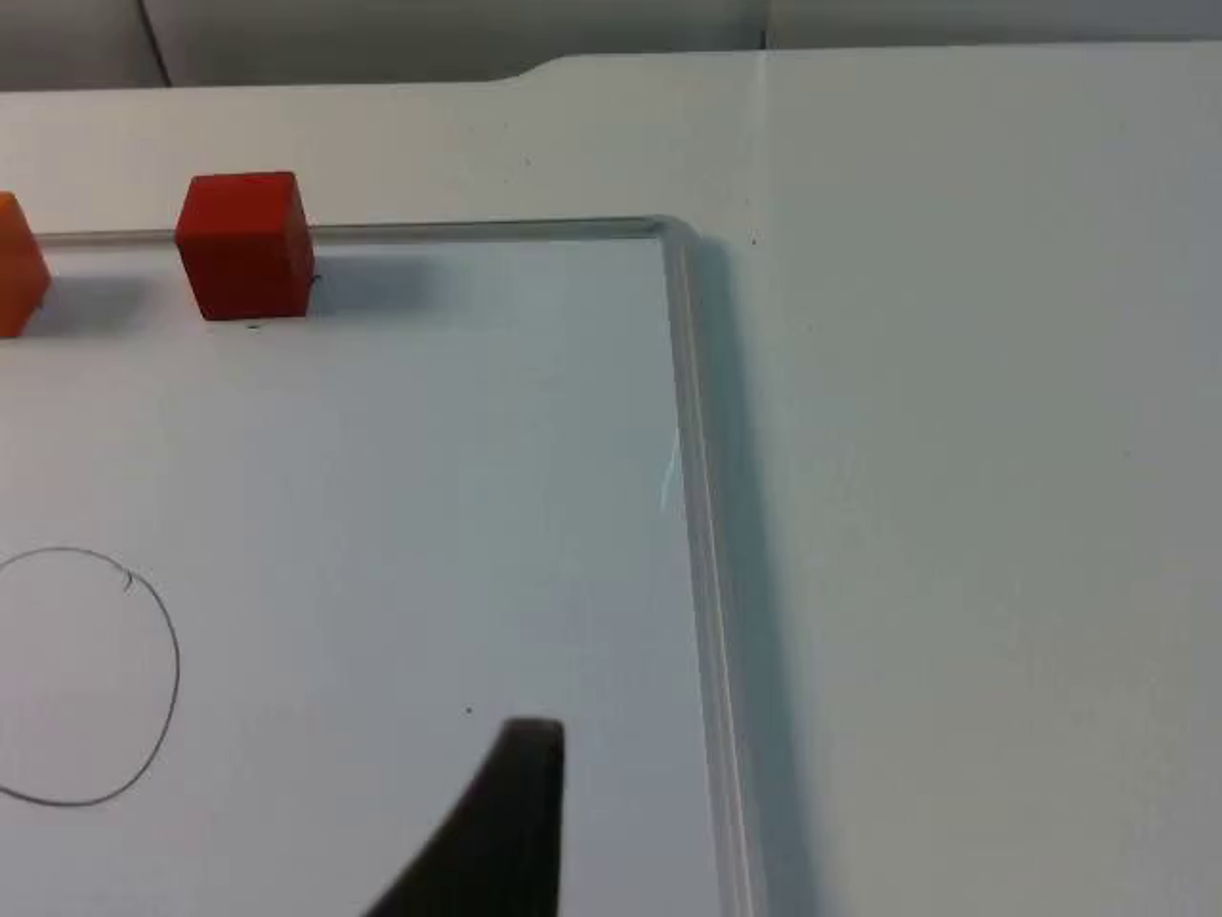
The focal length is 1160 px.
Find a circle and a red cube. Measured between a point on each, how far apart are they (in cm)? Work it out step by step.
Circle: pixel (90, 658), depth ≈ 44.0 cm
Red cube: pixel (243, 234), depth ≈ 52.7 cm
Gap across the image ≈ 18.1 cm
Depth gap = 52.7 − 44.0 = 8.7 cm
Total distance = √(gap across the image² + depth gap²) = √(18.1² + 8.7²) = 20.1 cm
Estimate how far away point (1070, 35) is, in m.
0.766
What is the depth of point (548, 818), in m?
0.097
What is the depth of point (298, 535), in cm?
47.7
